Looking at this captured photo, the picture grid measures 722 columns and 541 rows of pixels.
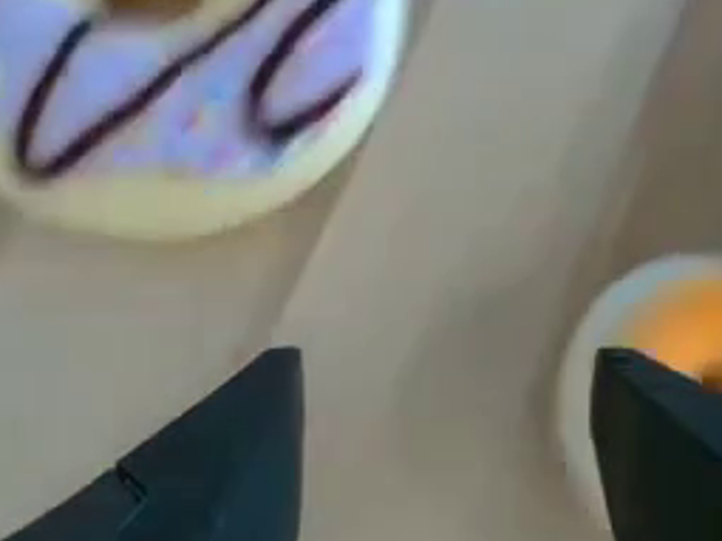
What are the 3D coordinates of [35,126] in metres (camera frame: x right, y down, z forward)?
(-0.044, -0.020, 0.125)

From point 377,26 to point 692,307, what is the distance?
0.070 m

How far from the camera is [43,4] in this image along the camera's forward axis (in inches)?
5.00

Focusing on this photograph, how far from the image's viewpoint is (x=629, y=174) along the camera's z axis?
16.3 centimetres

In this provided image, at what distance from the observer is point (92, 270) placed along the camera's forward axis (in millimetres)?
148

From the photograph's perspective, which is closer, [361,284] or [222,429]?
[222,429]

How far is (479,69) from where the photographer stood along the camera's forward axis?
163 mm

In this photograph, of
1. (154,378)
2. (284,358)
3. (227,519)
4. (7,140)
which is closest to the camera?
(227,519)

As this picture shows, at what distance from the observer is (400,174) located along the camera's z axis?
6.19 inches

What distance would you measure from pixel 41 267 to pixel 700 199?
11.4cm

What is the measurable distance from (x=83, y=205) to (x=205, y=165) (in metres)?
0.018

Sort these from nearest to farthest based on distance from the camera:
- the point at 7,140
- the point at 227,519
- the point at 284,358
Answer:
the point at 227,519 < the point at 284,358 < the point at 7,140

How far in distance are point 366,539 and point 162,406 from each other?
0.038m

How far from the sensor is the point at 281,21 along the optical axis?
13.2 centimetres

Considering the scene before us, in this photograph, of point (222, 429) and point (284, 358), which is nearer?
point (222, 429)

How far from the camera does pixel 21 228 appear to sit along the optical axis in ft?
0.484

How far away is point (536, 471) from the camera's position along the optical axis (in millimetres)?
152

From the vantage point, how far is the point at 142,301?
0.148 m

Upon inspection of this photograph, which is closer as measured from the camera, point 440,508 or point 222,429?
point 222,429

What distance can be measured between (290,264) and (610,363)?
0.203 ft

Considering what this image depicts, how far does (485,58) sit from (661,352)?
0.195 ft

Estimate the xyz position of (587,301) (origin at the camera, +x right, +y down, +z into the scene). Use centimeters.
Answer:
(3.9, 0.5, 15.8)

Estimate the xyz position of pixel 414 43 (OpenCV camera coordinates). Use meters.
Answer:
(0.010, -0.040, 0.162)
